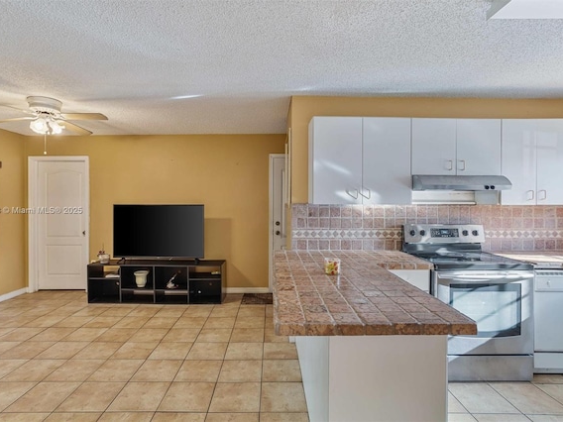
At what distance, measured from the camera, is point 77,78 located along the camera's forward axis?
2740mm

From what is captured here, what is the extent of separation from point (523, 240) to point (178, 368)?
3389 mm

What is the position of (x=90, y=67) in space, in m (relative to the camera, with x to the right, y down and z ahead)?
(-1.47, -1.10, 2.53)

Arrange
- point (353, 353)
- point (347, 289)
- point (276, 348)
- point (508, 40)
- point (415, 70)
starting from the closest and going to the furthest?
point (353, 353) → point (347, 289) → point (508, 40) → point (415, 70) → point (276, 348)

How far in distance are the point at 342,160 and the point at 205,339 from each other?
85.2 inches

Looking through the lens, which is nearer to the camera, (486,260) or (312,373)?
(312,373)

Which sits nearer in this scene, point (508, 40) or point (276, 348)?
point (508, 40)

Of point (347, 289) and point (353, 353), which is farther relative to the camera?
point (347, 289)

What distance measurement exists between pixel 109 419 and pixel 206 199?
3.24 metres

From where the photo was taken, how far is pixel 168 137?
491 centimetres

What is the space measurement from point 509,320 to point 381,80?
7.02 feet

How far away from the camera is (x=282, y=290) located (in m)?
1.63

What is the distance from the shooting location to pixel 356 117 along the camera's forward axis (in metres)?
2.95

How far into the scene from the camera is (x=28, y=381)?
2.47 meters

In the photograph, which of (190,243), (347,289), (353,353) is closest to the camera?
(353,353)

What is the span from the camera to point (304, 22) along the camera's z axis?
193cm

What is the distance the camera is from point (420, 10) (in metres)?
1.82

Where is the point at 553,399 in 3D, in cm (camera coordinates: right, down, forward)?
(188, 131, 237)

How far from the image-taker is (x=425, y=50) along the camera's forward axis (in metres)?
2.29

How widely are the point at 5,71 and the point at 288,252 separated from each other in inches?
107

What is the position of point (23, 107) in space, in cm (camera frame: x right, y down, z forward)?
(-270, -108, 343)

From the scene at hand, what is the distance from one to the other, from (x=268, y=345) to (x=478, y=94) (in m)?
3.05

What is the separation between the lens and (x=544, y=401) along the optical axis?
2343mm
